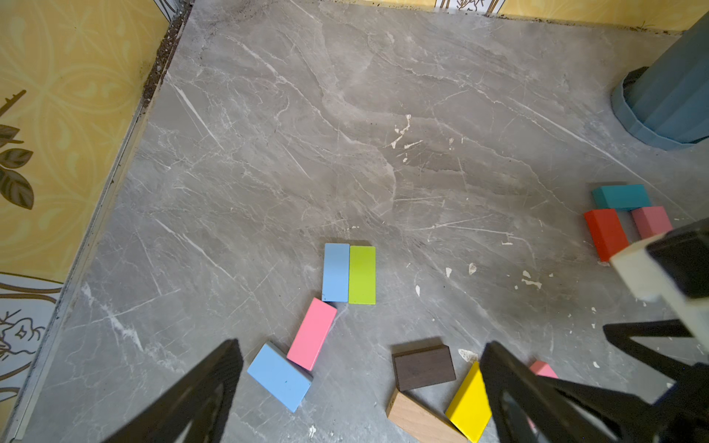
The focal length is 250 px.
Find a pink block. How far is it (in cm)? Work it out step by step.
Location: (304, 353)
Edge pixels: (299, 328), (324, 339)
Apparent size = sqrt((324 - 299)^2 + (339 - 328)^2) = 27 px
Real size ≈ 2.8 cm
Depth = focal length * real size / apparent size = 250 * 2.8 / 27 = 25.9 cm
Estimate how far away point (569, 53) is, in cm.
42.4
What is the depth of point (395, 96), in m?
0.378
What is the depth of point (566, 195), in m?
0.337
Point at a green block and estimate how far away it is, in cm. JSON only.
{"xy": [363, 254], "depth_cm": 28.5}
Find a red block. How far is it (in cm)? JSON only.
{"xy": [602, 219], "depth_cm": 31.3}
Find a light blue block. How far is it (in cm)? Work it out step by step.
Location: (286, 380)
Edge pixels: (256, 356), (304, 396)
Apparent size = sqrt((304 - 256)^2 + (396 - 356)^2) = 62 px
Real size ≈ 5.9 cm
Depth = focal length * real size / apparent size = 250 * 5.9 / 62 = 23.8 cm
